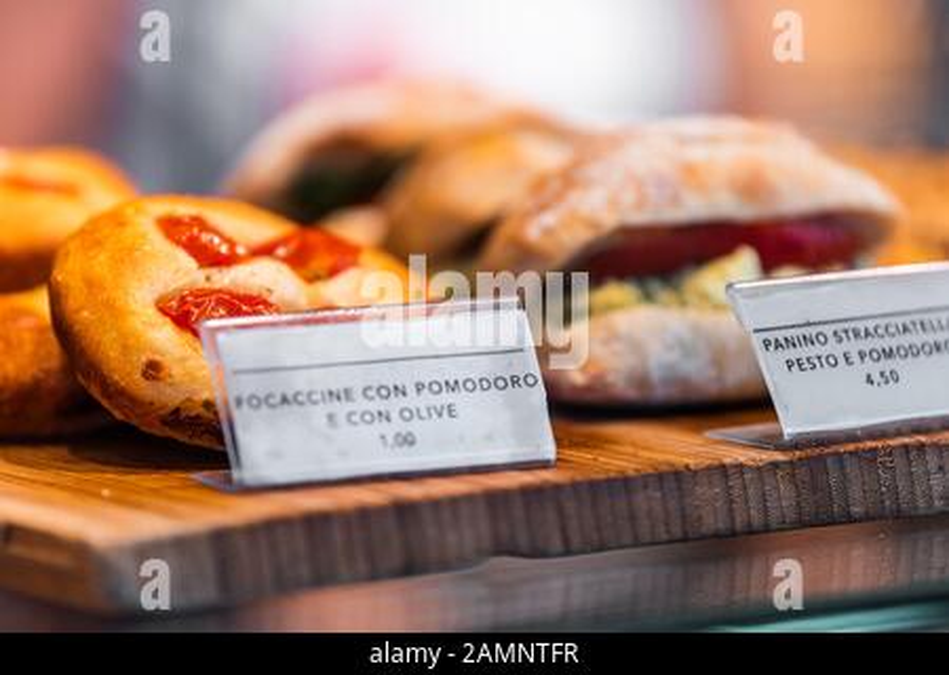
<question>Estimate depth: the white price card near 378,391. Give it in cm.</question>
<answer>66 cm</answer>
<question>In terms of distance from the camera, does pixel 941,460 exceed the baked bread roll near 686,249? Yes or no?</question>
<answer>no</answer>
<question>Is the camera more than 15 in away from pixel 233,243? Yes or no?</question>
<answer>yes</answer>
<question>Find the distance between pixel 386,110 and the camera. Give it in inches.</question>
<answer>41 in</answer>
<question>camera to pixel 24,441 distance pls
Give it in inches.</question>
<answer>30 in</answer>
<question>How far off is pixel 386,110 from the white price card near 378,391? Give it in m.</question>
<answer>0.39 m</answer>
